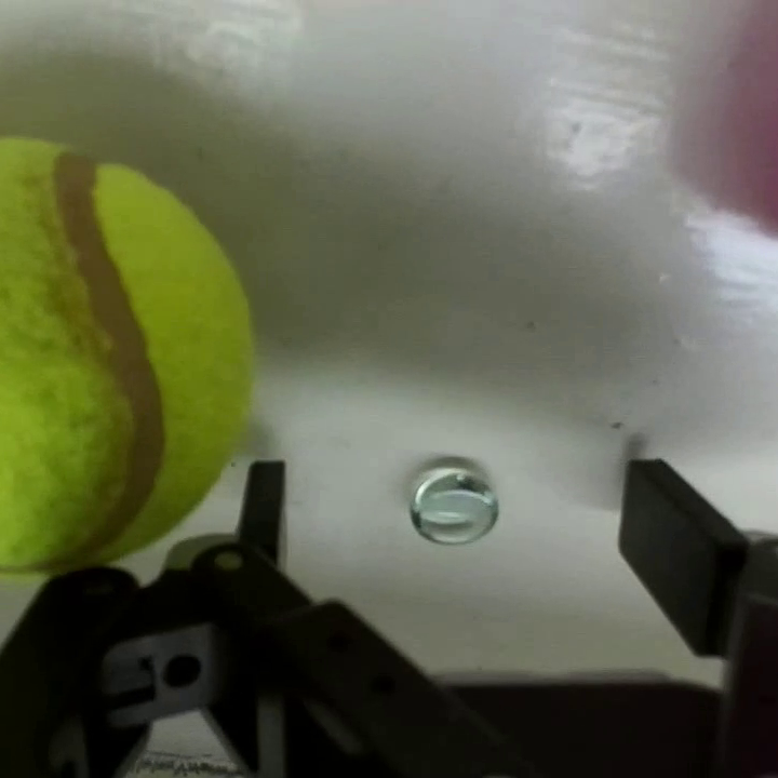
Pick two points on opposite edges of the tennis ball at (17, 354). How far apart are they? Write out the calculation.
True size ≈ 5.6 cm
Opposite edges: (12, 573), (23, 139)
Apparent size = √((23 − 12)² + (573 − 139)²) = 434 px
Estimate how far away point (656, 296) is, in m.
0.146
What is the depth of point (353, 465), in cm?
17.0
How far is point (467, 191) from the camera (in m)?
0.136
